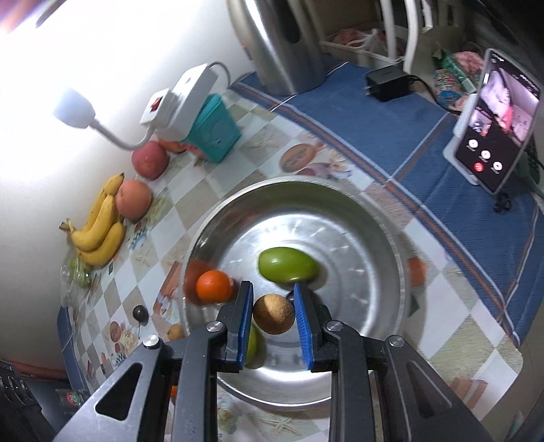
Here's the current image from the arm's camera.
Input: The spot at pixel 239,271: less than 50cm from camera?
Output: Yes.
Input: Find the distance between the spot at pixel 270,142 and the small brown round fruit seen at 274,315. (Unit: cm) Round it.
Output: 25cm.
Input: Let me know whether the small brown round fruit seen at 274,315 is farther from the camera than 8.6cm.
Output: Yes.
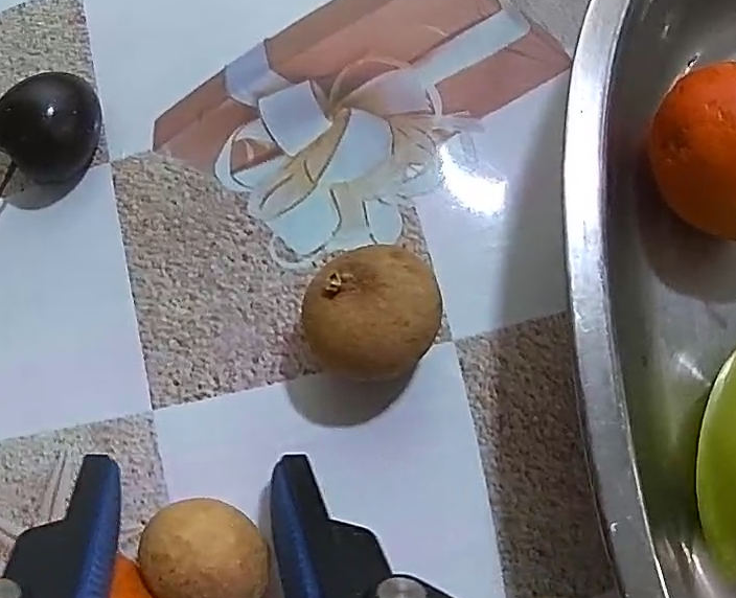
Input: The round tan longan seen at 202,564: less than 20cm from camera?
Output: Yes.
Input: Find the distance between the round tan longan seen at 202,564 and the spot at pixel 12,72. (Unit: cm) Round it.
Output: 14cm.
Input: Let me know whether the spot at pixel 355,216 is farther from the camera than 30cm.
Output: No.
